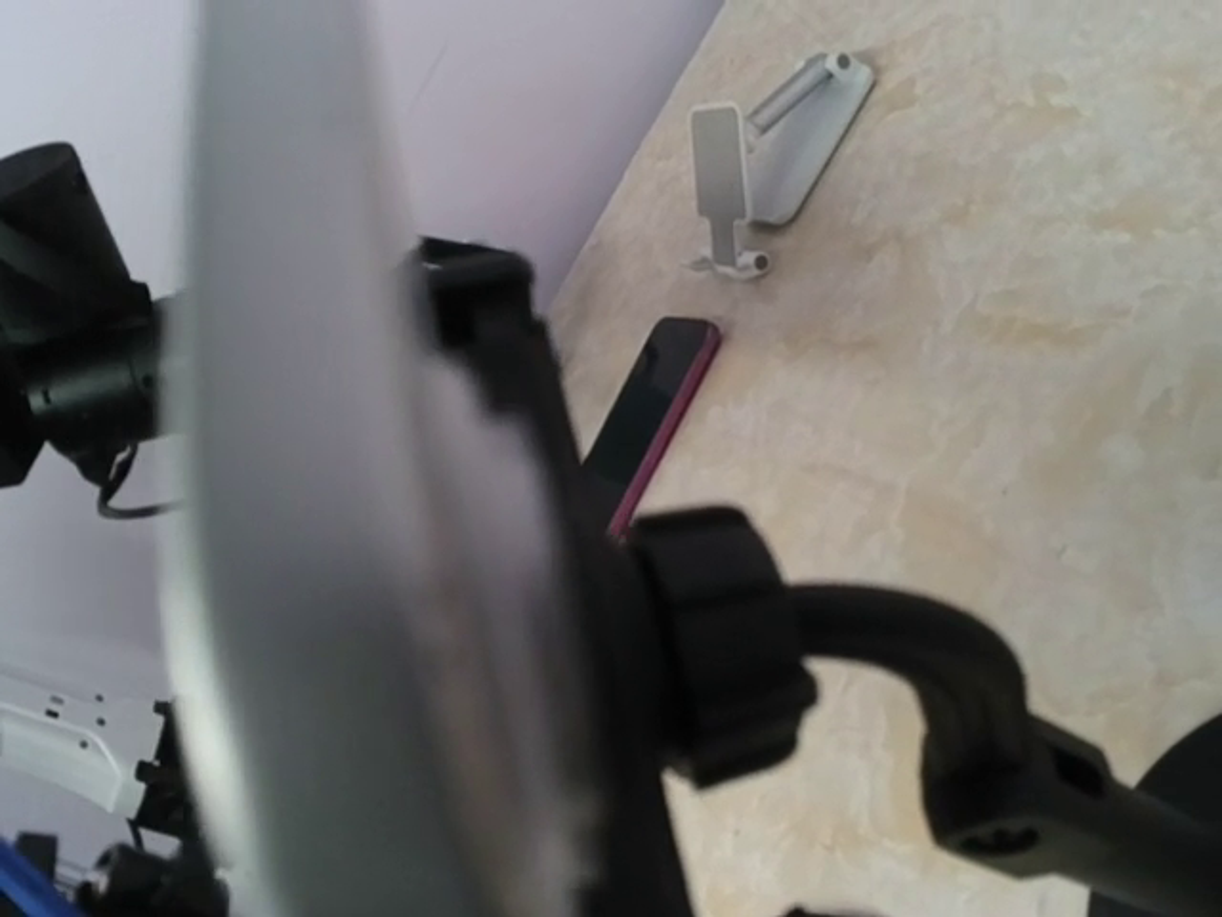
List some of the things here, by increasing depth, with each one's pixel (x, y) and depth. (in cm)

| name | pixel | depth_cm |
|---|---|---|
| red smartphone | [676, 356] | 55.3 |
| white phone stand | [762, 167] | 57.5 |

